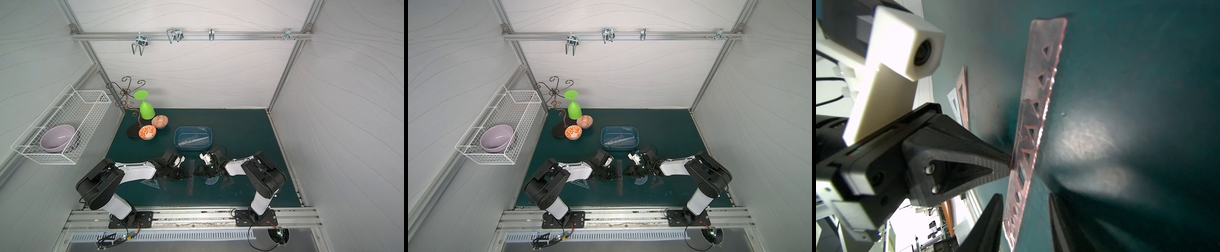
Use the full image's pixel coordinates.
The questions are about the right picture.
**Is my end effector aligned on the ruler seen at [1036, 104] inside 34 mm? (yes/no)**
No.

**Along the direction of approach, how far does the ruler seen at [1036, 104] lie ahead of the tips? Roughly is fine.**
Estimated 31 mm.

